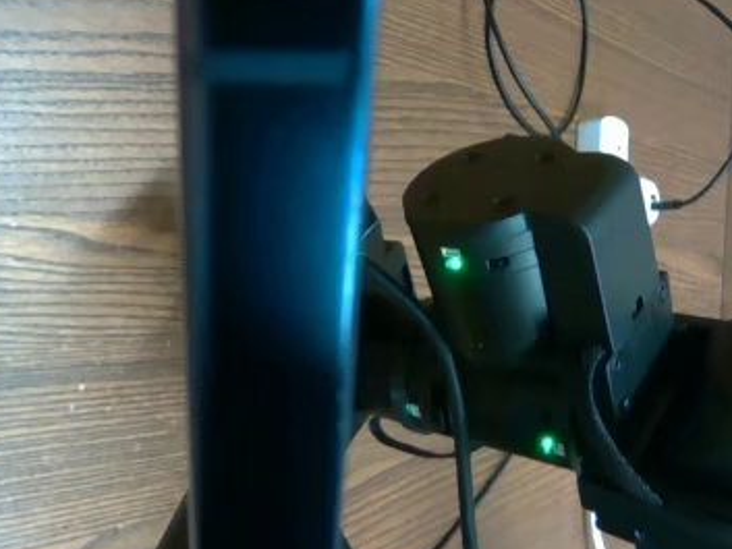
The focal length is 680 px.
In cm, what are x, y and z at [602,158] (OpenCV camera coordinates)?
(6.7, -3.3, 20.5)

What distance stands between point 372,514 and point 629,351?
0.31 meters

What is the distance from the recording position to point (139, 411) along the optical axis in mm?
345

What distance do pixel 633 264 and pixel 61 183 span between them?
248mm

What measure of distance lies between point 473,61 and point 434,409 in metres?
0.36

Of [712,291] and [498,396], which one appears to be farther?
[712,291]

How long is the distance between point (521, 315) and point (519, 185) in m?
0.04

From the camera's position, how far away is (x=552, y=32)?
631mm

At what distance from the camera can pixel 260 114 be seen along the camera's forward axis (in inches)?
1.78

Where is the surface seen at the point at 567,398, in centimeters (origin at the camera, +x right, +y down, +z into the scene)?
(6.3, 4.0, 22.4)

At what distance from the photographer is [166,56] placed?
0.35m

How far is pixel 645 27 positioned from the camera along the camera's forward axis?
2.516 feet

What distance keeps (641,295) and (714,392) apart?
0.04 m

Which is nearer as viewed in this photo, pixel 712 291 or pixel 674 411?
pixel 674 411

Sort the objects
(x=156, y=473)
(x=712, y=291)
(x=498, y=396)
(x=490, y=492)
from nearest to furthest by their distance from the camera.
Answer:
(x=498, y=396) < (x=156, y=473) < (x=490, y=492) < (x=712, y=291)

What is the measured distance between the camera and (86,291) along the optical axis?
32.0 centimetres

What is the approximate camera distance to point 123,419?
33.8cm

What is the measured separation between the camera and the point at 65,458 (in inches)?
12.42

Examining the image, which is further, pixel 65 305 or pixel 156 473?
pixel 156 473

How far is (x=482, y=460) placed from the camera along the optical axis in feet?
1.90

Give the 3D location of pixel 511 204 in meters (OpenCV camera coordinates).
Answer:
(0.041, -0.020, 0.204)

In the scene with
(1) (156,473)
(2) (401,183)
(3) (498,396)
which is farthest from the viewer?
(2) (401,183)

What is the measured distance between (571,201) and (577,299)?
0.03 m
